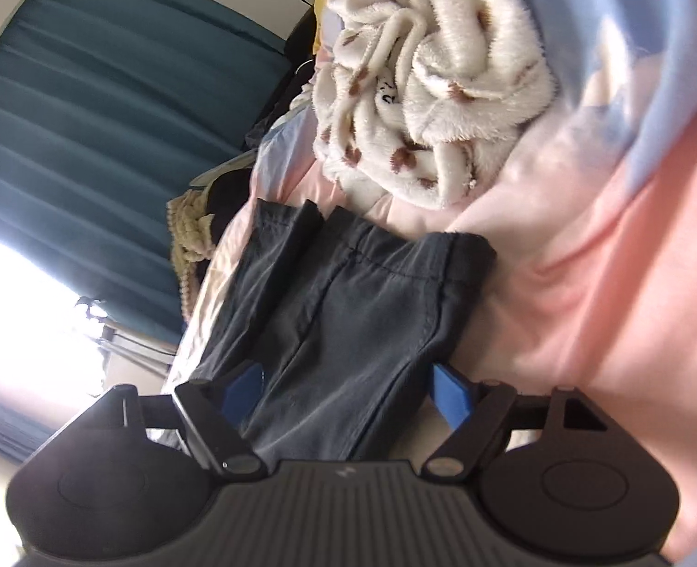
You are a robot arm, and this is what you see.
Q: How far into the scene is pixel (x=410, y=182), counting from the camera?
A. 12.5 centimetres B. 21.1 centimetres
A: B
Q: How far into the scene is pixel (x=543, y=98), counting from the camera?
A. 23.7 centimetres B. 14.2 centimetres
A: B
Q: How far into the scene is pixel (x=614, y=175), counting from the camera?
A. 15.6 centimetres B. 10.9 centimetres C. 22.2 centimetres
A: B
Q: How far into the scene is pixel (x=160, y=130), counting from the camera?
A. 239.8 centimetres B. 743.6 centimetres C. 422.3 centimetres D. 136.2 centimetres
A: D
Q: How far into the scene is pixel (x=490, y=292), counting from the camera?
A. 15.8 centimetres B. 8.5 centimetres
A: A
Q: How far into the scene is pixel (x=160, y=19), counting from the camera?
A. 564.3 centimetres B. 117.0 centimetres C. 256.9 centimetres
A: B
